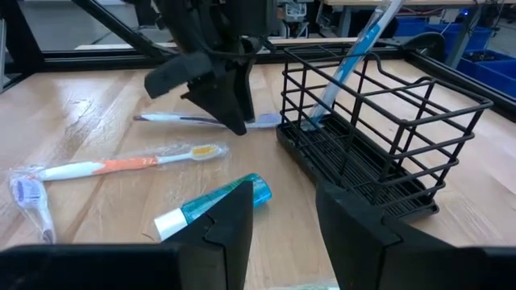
Were the teal toothpaste tube exchanged with an item placed at the very middle of the picture, in which direction, right or left, would the item be carried?
A) left
B) right
A) left
To look directly at the teal toothpaste tube, should a person facing the camera head-on turn right or left?
A) right
B) left
A) right
